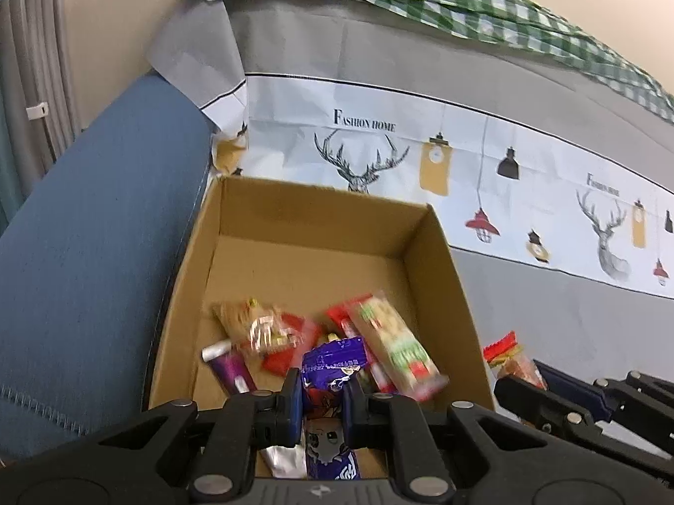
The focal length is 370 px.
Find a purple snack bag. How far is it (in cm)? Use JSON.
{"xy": [331, 446], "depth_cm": 12.1}
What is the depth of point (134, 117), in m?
0.41
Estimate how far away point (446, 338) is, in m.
0.38
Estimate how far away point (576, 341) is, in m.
0.51
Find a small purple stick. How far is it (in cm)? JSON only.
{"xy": [230, 367], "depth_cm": 34.9}
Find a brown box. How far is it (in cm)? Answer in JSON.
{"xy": [452, 275], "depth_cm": 38.3}
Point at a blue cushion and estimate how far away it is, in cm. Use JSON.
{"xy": [67, 275], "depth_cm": 25.4}
